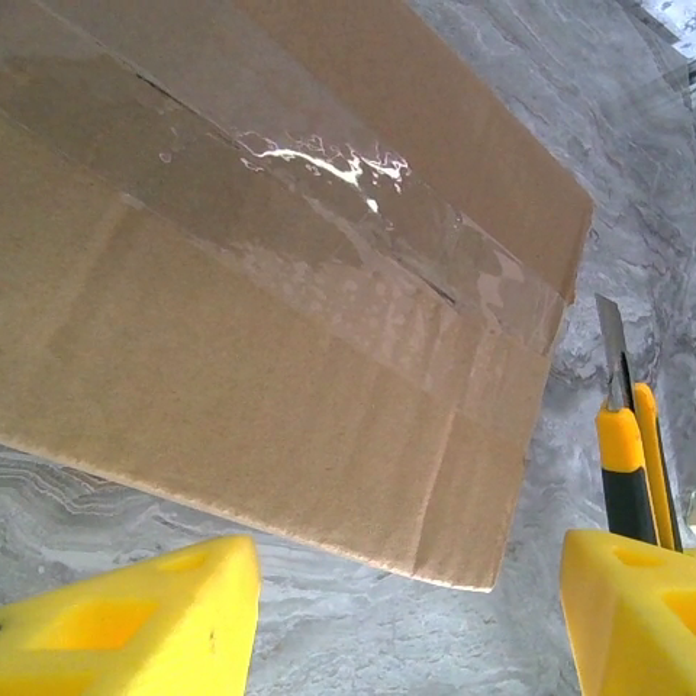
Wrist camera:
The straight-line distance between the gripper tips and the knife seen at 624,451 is 11.4 centimetres.
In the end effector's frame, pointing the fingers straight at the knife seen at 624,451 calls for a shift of 7.0 centimetres to the right and 3.7 centimetres down.
